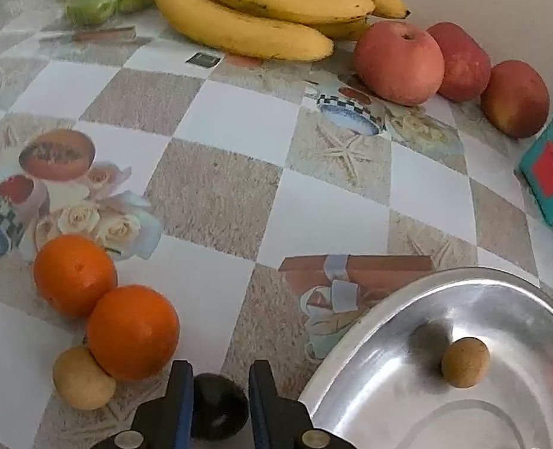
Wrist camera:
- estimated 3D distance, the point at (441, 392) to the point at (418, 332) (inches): 1.4
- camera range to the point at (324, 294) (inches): 6.6
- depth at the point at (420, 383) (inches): 6.0
